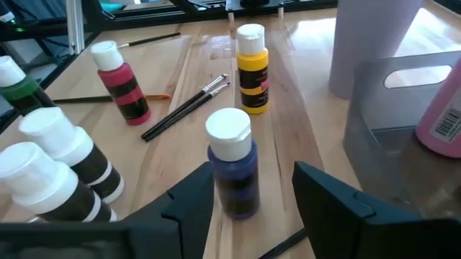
**Question:** Suppose the small purple-bodied bottle seen at (233, 148) and the yellow-labelled bottle seen at (253, 53) were aligned directly in front of the lens, one behind the other. Which would be hidden, the yellow-labelled bottle seen at (253, 53) or the small purple-bodied bottle seen at (233, 148)?
**Answer:** the yellow-labelled bottle

**Question:** If you slide a card upward over the picture from the bottom, which of the small purple-bodied bottle seen at (233, 148) or the yellow-labelled bottle seen at (253, 53) disappears later?
**Answer:** the yellow-labelled bottle

**Question:** If a depth image from this camera shows near things brighter, would the small purple-bodied bottle seen at (233, 148) appear brighter than the yellow-labelled bottle seen at (253, 53)?
**Answer:** yes

